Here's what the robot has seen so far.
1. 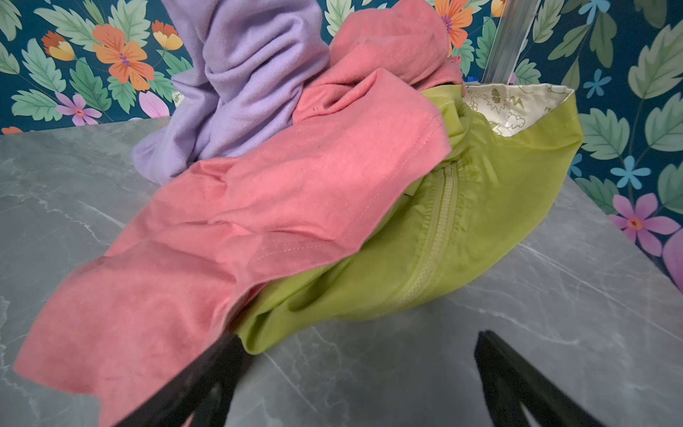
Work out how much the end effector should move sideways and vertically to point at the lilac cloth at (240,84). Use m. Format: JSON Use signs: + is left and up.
{"left_m": 0.08, "up_m": 0.08}

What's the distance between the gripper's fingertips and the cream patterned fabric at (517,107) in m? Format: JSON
{"answer_m": 0.31}

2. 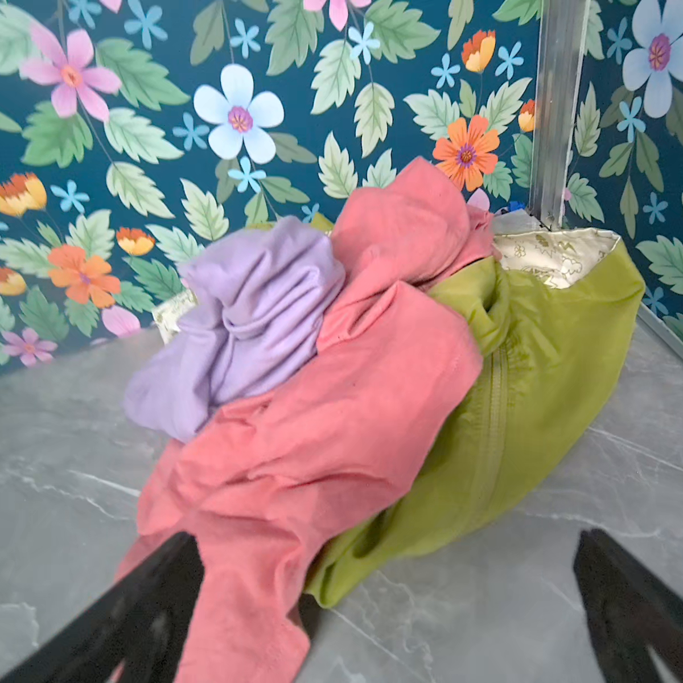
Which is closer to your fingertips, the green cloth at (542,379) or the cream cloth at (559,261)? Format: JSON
{"answer": "green cloth"}

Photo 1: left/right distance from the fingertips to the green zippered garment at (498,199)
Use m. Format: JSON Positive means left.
{"left_m": -0.13}

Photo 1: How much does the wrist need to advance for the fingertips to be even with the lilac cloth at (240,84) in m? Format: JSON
{"answer_m": 0.12}

